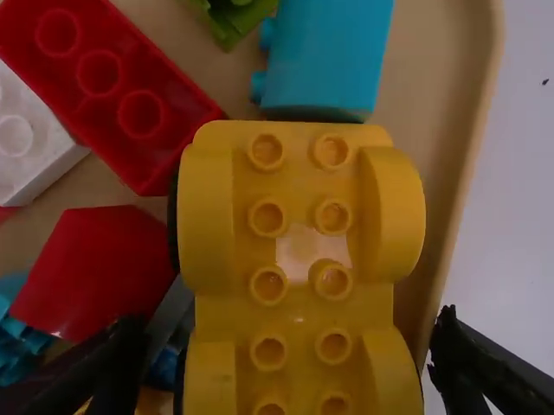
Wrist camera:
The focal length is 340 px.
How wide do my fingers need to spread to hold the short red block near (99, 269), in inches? 1.3 in
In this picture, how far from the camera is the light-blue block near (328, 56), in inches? The camera is 3.2 in from the light-blue block near (328, 56).
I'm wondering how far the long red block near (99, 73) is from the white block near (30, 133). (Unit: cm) Roughly 3.2 cm.
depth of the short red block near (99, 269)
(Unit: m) The depth is 0.088 m.
